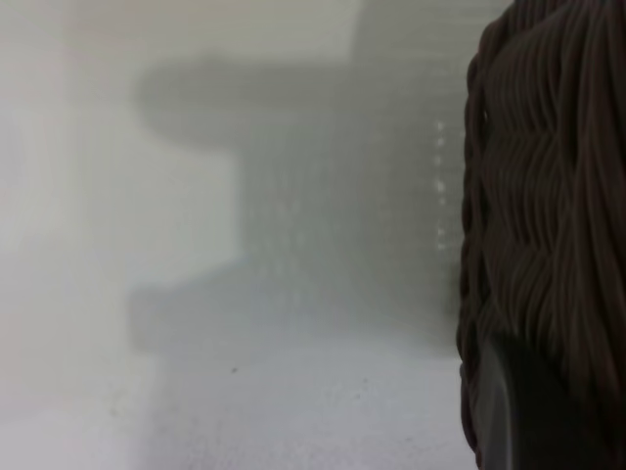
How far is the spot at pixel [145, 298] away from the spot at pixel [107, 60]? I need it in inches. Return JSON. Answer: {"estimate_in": 3.4}
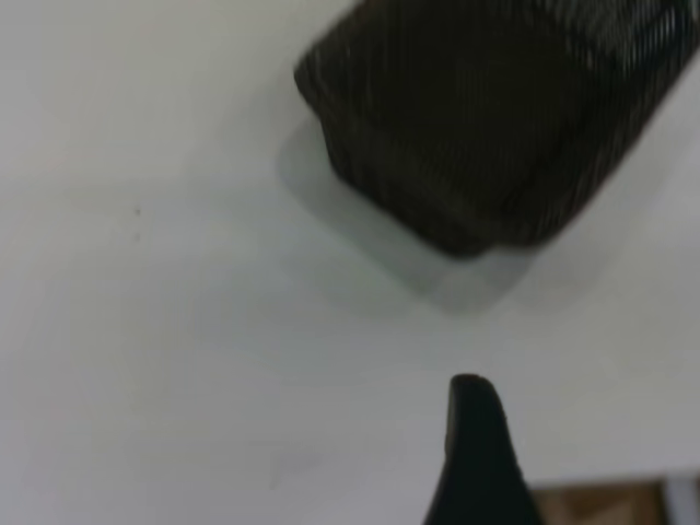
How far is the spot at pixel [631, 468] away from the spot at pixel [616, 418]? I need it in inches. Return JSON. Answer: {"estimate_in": 1.3}
